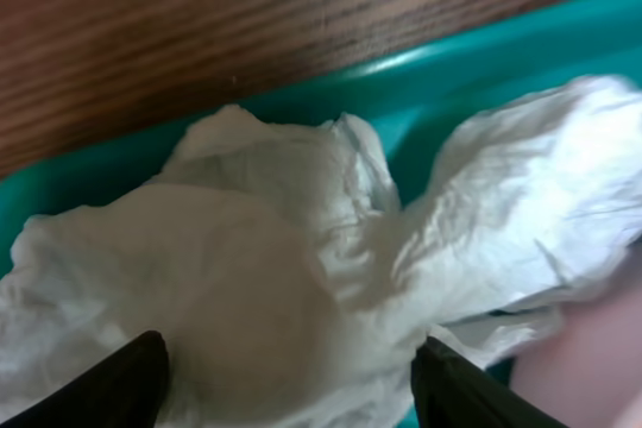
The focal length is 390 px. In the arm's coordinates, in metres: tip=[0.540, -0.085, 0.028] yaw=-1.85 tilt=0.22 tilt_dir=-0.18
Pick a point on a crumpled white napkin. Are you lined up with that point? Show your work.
Crumpled white napkin: at (302, 249)
Going straight down, the gripper lands at: (288, 352)
Offset right in the picture ≈ 0.003 m
Offset up in the picture ≈ 0.027 m
Picture right, in the arm's axes = (cos(yaw), sin(yaw)) = (cos(-1.85), sin(-1.85)) = (-0.276, -0.961)
Picture up, in the arm's axes = (-sin(yaw), cos(yaw)) = (0.961, -0.276)
Move = offset right × picture right + offset up × picture up = 0.003 × (-0.276, -0.961) + 0.027 × (0.961, -0.276) = (0.025, -0.010) m
Target = tip + move = (0.540, -0.085) + (0.025, -0.010) = (0.565, -0.095) m
Length of the move = √(0.025² + (-0.010)²) = 0.027 m
Lined up (within 0.02 m)? 0.027 ≥ 0.02, so no
